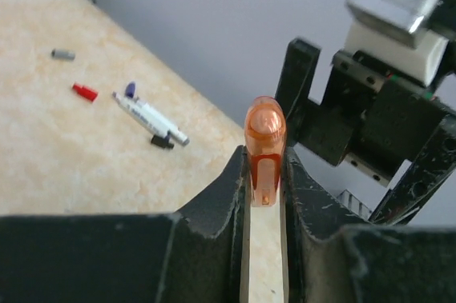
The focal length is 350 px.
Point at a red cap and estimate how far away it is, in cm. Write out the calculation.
Position in the image: (86, 93)
Endpoints: (72, 85), (95, 97)
Apparent size = √((95 - 72)² + (97 - 85)²) = 26 px
True size ≈ 3.5 cm
Distance from the camera = focal length · true size / apparent size = 350 · 3.5 / 26 = 47.1 cm
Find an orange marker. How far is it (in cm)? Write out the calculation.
Position in the image: (264, 123)
Endpoints: (248, 151), (284, 151)
Apparent size = 284 - 248 = 36 px
True size ≈ 1.3 cm
Distance from the camera = focal length · true size / apparent size = 350 · 1.3 / 36 = 12.6 cm
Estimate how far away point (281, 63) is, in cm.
72.2
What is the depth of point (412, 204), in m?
0.20
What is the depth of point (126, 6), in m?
0.77
